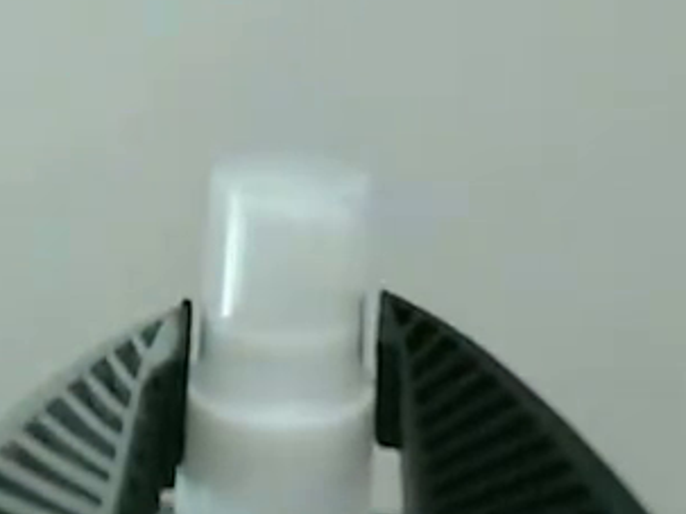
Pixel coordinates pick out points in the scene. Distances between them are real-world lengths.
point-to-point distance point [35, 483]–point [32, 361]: 49.7 centimetres.
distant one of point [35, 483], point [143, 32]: Point [143, 32].
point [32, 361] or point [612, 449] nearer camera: Point [32, 361].
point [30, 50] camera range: 49.8 centimetres.
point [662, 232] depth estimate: 74.6 centimetres.
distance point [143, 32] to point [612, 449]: 50.4 centimetres.
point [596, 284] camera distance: 73.8 centimetres.
